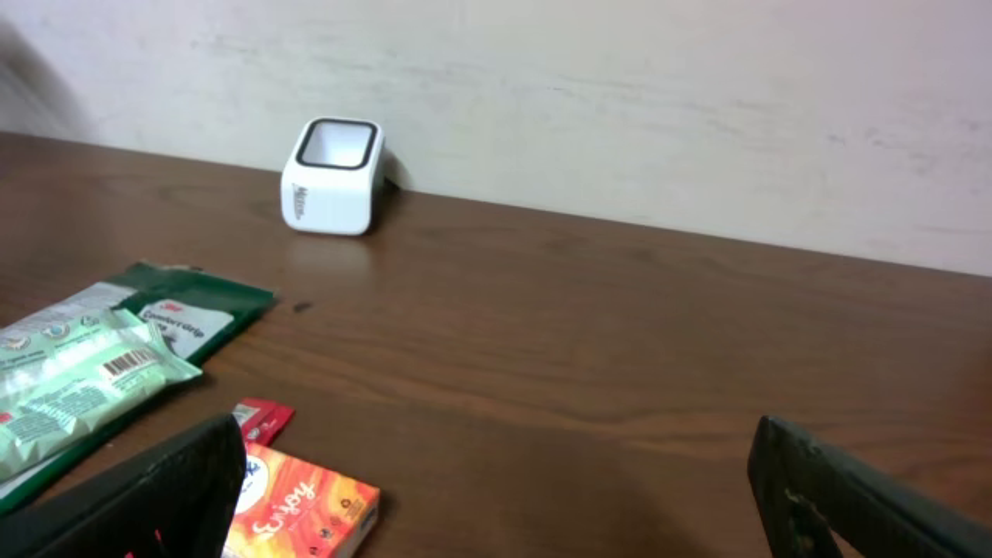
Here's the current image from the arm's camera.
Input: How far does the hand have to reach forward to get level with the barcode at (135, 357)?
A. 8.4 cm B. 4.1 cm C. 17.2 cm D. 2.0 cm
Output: C
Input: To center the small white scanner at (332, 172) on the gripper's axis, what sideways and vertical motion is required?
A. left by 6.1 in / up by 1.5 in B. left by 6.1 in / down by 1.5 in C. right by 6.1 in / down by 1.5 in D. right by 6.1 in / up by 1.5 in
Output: B
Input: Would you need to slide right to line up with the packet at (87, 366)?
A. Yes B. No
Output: B
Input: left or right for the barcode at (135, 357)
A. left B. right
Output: A
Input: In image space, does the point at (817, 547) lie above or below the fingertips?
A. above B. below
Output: B
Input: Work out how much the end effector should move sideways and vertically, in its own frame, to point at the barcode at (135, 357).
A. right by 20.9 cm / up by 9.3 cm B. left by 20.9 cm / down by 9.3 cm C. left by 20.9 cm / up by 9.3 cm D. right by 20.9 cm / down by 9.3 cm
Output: B
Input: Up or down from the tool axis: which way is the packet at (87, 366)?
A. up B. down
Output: B
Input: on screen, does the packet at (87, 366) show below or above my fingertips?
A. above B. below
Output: A
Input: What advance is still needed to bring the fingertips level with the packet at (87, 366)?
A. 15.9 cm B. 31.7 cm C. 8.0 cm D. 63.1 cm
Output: A
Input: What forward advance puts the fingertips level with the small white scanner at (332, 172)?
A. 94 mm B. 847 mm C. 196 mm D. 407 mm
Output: D
